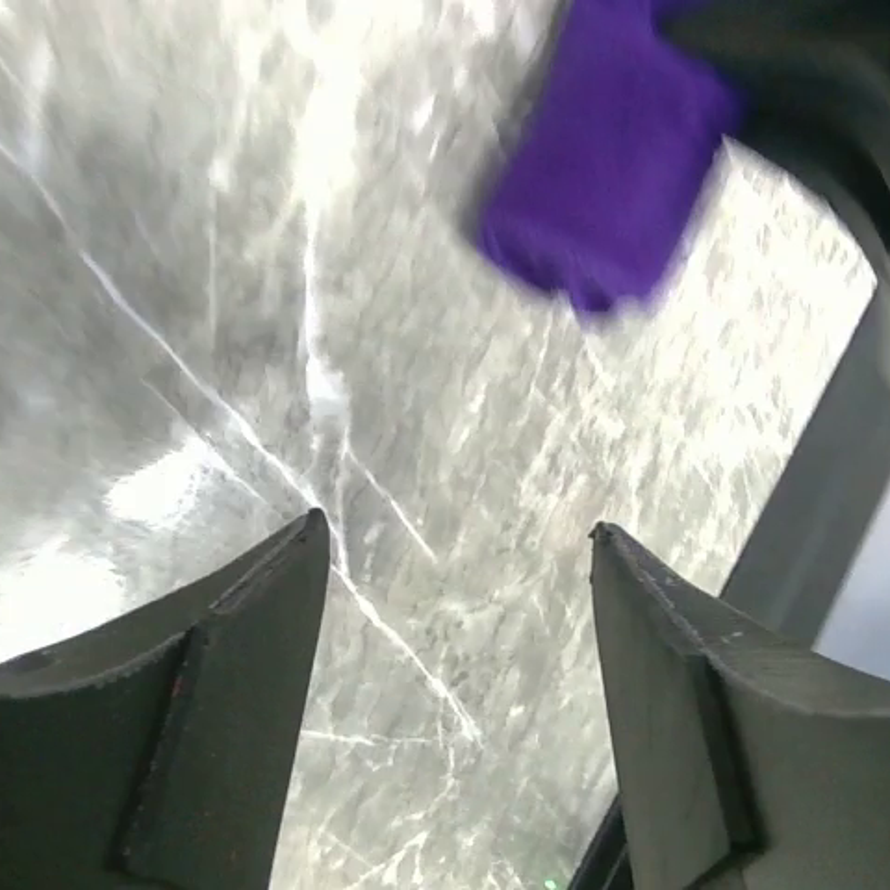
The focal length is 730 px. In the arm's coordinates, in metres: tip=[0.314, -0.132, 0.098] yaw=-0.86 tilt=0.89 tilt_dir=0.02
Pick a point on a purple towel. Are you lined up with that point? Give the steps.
Purple towel: pixel (588, 212)
Spot straight below the gripper: (276, 446)
Error right in the image ≈ 0.079 m
Error up in the image ≈ 0.070 m
Image right, in the arm's axes = (cos(yaw), sin(yaw)) = (cos(-0.86), sin(-0.86)) = (0.652, -0.758)
Image up, in the arm's axes = (-sin(yaw), cos(yaw)) = (0.758, 0.652)
Move = error right · image right + error up · image up = 0.079 · (0.652, -0.758) + 0.070 · (0.758, 0.652) = (0.105, -0.014) m
Goal = tip + move = (0.314, -0.132) + (0.105, -0.014) = (0.419, -0.146) m
Distance to move = √(0.105² + (-0.014)²) = 0.106 m
Lined up (within 0.02 m)? 0.106 ≥ 0.02, so no
